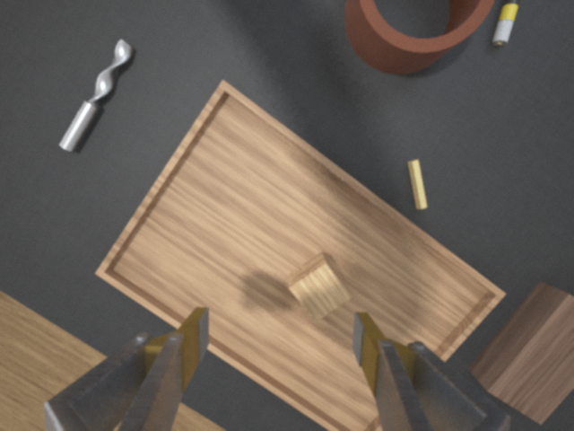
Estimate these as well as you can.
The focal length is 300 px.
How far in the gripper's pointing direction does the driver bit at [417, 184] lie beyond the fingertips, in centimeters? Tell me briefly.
Still 9.2cm.
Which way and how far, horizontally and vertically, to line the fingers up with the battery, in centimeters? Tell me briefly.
That's 17.3cm right and 20.5cm up.
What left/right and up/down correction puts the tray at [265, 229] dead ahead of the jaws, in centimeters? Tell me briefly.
1.6cm left and 3.9cm up should do it.
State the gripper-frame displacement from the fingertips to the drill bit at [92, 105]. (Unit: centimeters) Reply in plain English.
To get to the drill bit at [92, 105]: 15.6cm left, 14.4cm up and 9.3cm forward.
